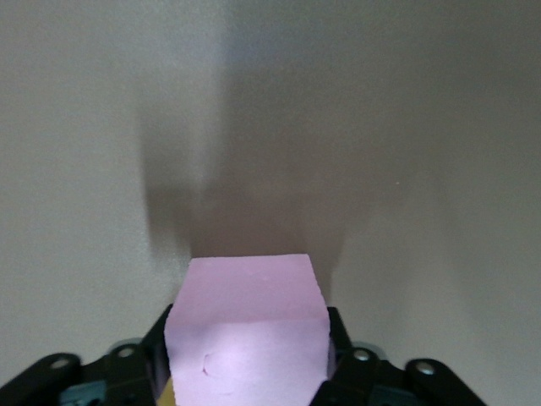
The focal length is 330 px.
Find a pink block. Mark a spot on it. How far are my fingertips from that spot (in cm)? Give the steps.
Where the fingertips would meet: at (252, 330), depth: about 16.4 cm
Pink block: at (247, 327), depth: about 12.2 cm
Forward = object depth - fingertip depth = 12.2 - 16.4 = -4.2 cm
Right of the fingertips: about 0.1 cm
Down from the fingertips: about -1.7 cm
Total distance = sqrt(forward^2 + right^2 + down^2) = sqrt((-4.2)^2 + 0.1^2 + (-1.7)^2) = 4.5 cm
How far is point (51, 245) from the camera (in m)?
0.171
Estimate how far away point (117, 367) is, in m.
0.103
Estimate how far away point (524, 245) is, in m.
0.189
